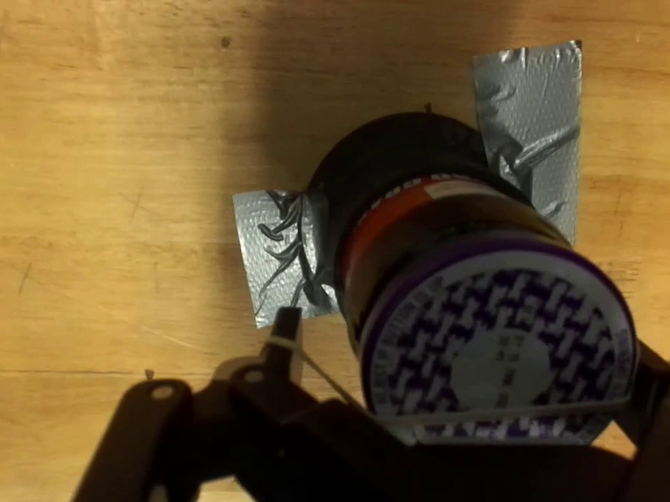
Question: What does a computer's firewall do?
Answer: Filters network traffic

Question: Which is nearer to the camera, would you say: the spot at (444,314) or the spot at (334,144)?
Answer: spot at (444,314)

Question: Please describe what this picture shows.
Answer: A jar with a purple and white patterned lid sits in a dark round holder between two pieces of silver tape, with a black gripper close to it.

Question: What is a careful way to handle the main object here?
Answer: Grip its sides firmly, keeping it upright.

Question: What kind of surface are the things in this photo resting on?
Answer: They are on a light brown wooden surface.

